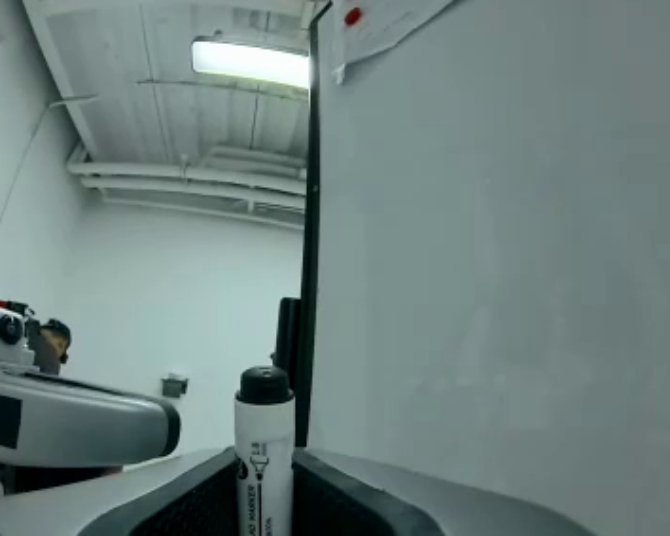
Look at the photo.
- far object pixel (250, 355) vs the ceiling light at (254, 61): pixel (250, 355)
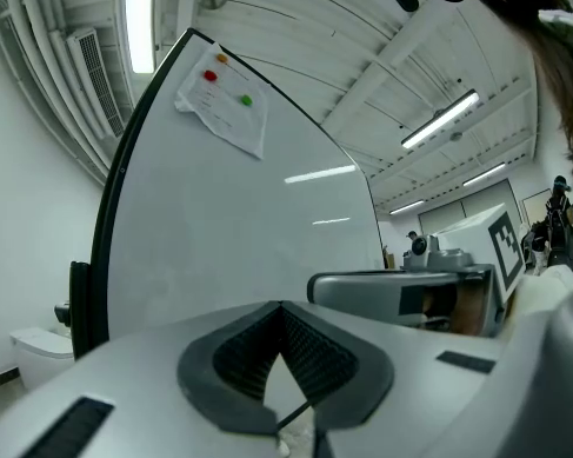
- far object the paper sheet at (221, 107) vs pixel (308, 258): pixel (308, 258)
